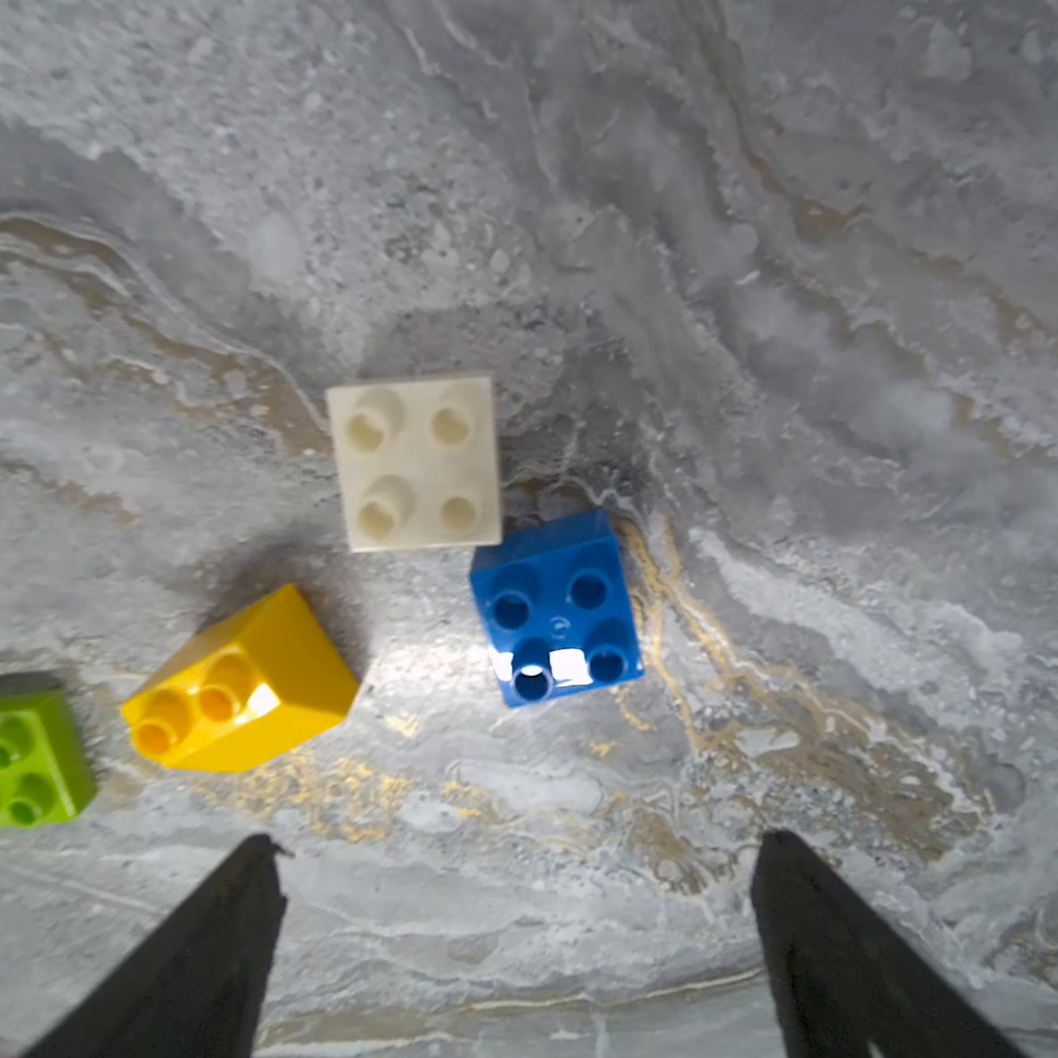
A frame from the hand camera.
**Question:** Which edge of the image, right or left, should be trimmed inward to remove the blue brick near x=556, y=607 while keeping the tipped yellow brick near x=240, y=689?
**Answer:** right

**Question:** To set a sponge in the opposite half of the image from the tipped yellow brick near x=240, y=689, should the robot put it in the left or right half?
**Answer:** right

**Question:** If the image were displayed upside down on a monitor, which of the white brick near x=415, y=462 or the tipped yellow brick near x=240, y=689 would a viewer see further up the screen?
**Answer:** the tipped yellow brick

